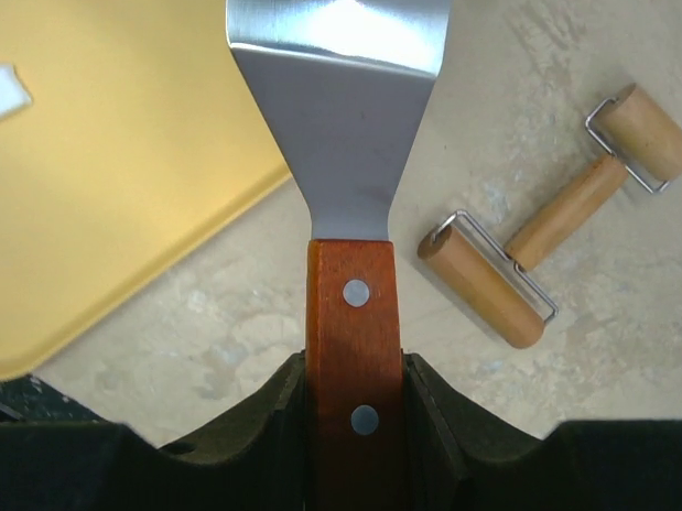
* **the point at (355,471) camera range:** 11 cm
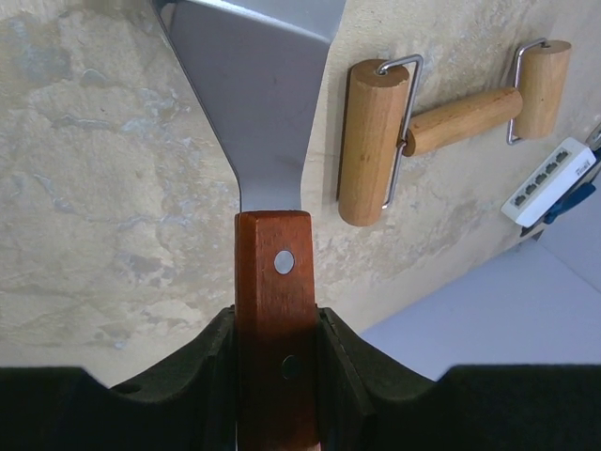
* **the point at (279,279) camera range:** 12 cm
